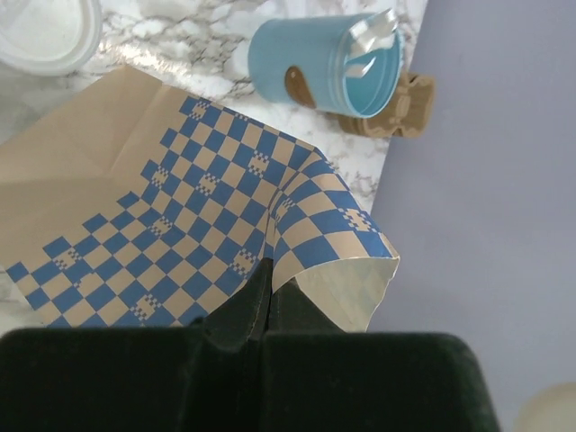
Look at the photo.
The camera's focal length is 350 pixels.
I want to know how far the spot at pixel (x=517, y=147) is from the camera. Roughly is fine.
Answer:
0.62m
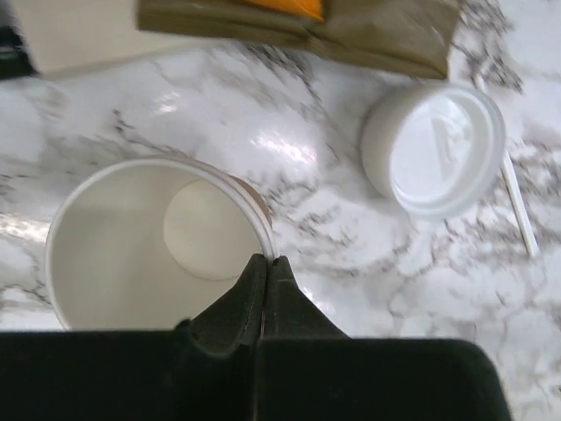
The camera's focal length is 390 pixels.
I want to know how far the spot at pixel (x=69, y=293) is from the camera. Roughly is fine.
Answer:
0.15m
